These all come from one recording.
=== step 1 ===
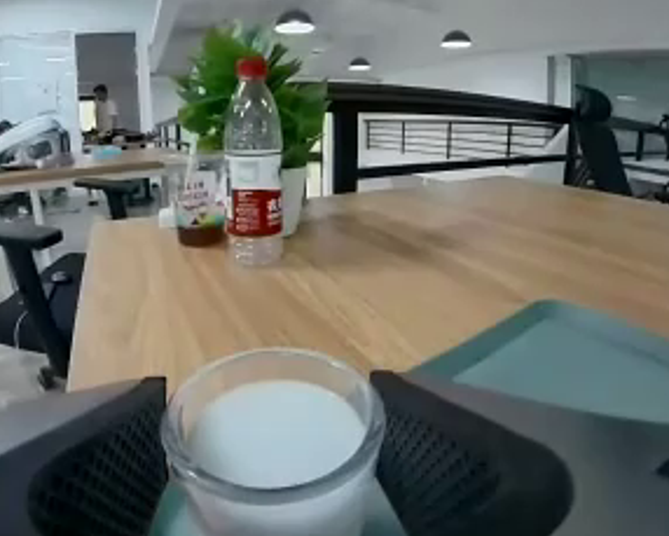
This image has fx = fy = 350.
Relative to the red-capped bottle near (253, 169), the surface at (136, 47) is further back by 3.4 m.
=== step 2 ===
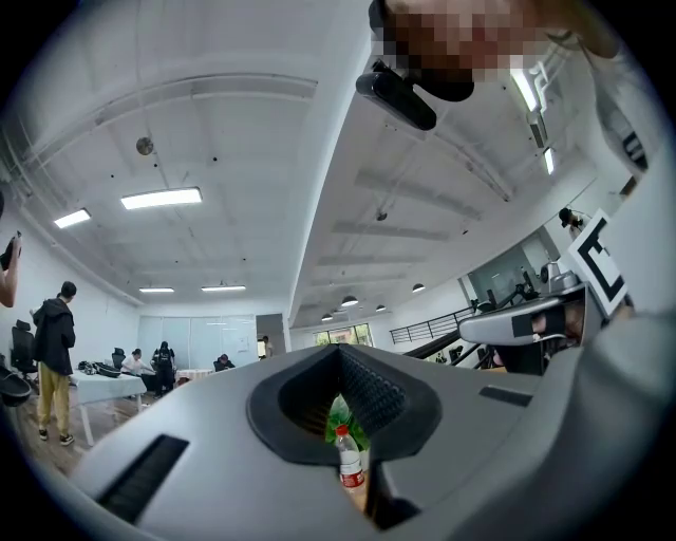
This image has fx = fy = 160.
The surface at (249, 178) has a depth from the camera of 2.2 m.
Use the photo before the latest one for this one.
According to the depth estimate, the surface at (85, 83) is 3.6 m from the camera.
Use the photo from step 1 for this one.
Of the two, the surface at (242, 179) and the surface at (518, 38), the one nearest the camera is the surface at (242, 179).
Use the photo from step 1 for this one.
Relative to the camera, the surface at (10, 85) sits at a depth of 3.0 m.
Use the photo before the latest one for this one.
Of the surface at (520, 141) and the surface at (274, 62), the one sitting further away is the surface at (520, 141).
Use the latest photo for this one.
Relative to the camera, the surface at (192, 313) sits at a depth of 3.9 m.
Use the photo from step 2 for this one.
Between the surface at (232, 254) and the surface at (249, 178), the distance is 2.3 m.
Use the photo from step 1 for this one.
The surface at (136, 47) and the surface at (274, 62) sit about 5.1 m from each other.
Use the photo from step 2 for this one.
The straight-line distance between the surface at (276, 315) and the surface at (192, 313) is 2.7 m.
